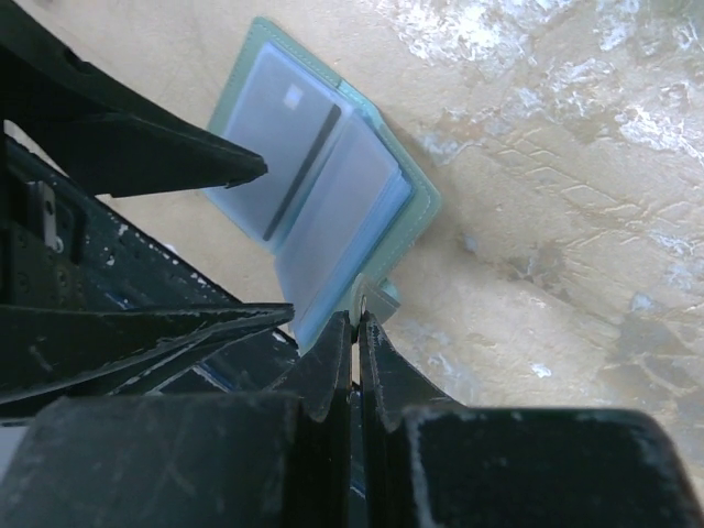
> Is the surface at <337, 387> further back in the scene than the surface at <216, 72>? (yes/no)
no
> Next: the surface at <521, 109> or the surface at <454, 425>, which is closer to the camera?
surface at <454, 425>
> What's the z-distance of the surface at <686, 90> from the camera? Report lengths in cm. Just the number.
15.6
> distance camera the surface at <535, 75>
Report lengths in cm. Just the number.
17.5
